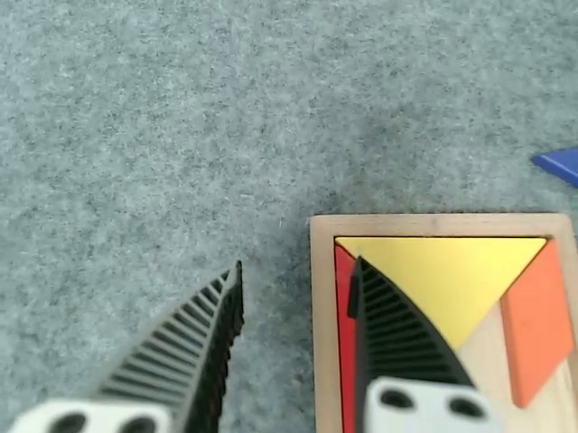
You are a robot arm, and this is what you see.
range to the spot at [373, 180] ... 18.2 centimetres
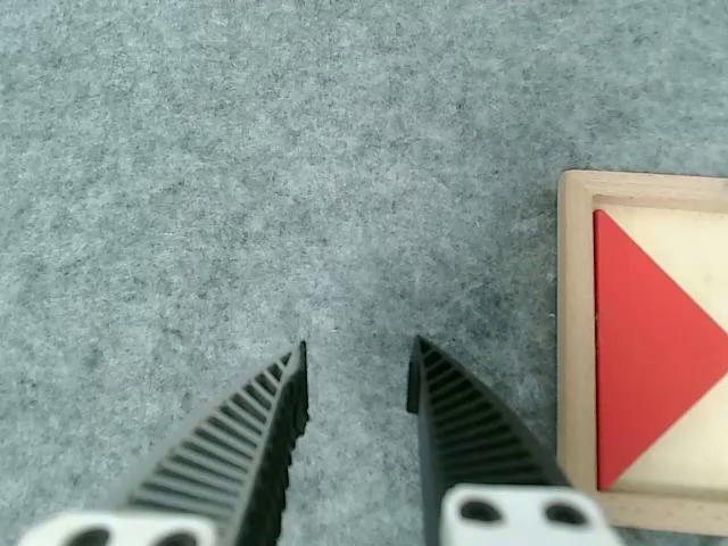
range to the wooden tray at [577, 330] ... 16.2 centimetres
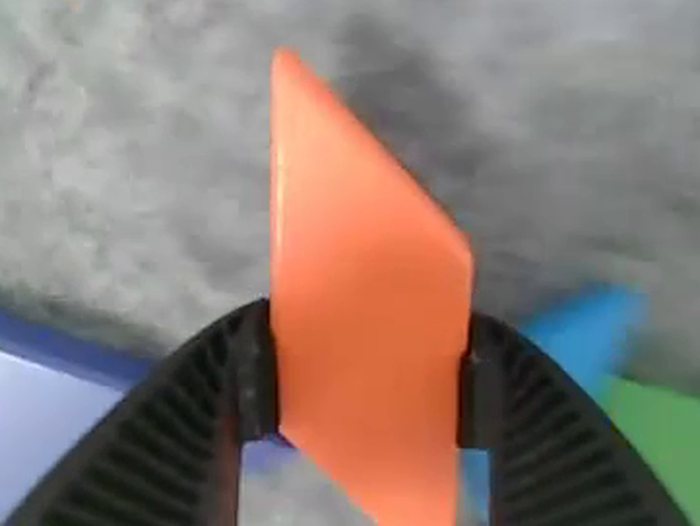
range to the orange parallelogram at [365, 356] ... 11.1 centimetres
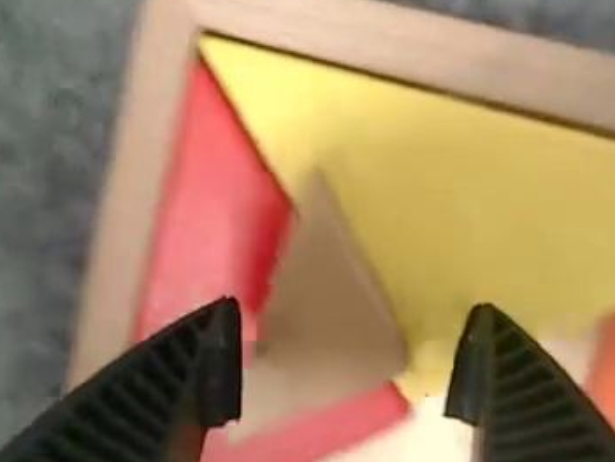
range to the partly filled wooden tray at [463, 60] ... 12.1 centimetres
